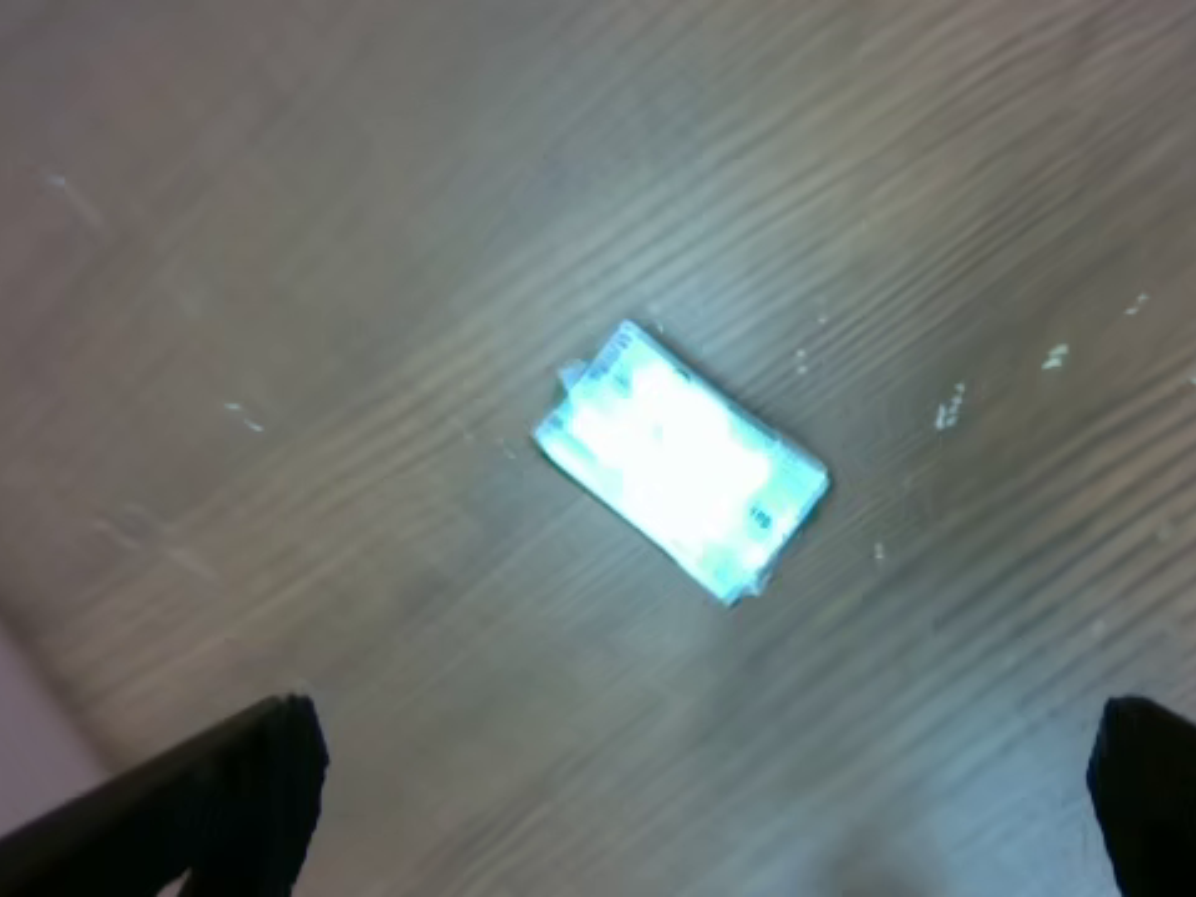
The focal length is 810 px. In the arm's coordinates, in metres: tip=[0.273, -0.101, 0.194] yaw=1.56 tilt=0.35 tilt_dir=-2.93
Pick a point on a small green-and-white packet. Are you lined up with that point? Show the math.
Small green-and-white packet: pixel (681, 467)
Going straight down, the gripper lands at: (741, 508)
Offset right in the picture: about -0.020 m
Offset up in the picture: about 0.014 m
Picture right, in the arm's axes = (cos(yaw), sin(yaw)) = (cos(1.56), sin(1.56)) = (0.011, 1.000)
Picture up, in the arm's axes = (-sin(yaw), cos(yaw)) = (-1.000, 0.011)
Move = offset right * picture right + offset up * picture up = -0.020 * (0.011, 1.000) + 0.014 * (-1.000, 0.011) = (-0.014, -0.020) m
New position = tip + move = (0.273, -0.101) + (-0.014, -0.020) = (0.259, -0.121) m
Distance to move = sqrt((-0.014)^2 + (-0.020)^2) = 0.024 m
Lined up (within 0.02 m)? 0.024 >= 0.02, so no
